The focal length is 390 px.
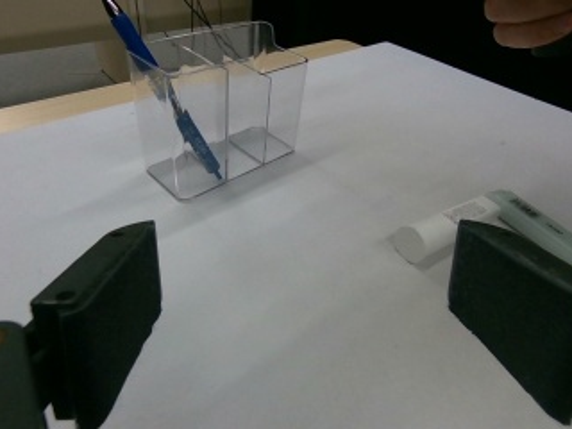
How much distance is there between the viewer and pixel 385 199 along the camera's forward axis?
325 millimetres

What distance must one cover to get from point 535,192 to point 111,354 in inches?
15.15

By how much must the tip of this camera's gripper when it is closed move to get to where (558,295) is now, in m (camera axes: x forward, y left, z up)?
(-0.045, -0.041, -0.007)

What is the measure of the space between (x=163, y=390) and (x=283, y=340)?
6.7 centimetres

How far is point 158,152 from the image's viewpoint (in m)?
0.289

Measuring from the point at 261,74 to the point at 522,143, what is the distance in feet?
1.013

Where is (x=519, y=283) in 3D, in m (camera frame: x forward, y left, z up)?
(0.077, -0.046, -0.013)

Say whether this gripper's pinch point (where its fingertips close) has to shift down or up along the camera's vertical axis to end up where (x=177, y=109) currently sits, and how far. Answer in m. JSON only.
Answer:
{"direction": "up", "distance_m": 0.075}

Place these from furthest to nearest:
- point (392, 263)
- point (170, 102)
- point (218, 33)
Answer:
point (218, 33)
point (392, 263)
point (170, 102)

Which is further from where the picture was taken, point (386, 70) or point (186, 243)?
point (386, 70)

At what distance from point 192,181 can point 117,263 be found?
22.1cm

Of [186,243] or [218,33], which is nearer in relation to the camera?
[186,243]

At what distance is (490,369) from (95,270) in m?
0.220

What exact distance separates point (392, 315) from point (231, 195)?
151 mm

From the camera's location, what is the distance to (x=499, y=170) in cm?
37.6

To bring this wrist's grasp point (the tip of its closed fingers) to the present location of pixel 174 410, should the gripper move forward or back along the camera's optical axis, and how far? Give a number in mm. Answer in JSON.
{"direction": "forward", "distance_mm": 69}

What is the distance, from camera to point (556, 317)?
0.227ft

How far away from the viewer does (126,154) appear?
0.338m

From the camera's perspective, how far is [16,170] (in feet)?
1.003

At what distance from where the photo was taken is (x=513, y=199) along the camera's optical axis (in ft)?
1.028

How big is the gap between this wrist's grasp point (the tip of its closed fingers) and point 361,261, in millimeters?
163

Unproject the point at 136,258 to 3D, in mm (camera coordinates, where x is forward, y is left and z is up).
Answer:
(83, 32, -9)

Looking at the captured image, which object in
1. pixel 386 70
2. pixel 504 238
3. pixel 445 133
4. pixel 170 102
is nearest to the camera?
pixel 504 238

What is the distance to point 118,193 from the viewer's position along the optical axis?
29.7cm

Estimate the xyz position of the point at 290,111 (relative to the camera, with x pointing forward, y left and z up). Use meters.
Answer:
(0.328, -0.004, 0.087)

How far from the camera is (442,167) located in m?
0.372

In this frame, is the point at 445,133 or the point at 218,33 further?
the point at 445,133
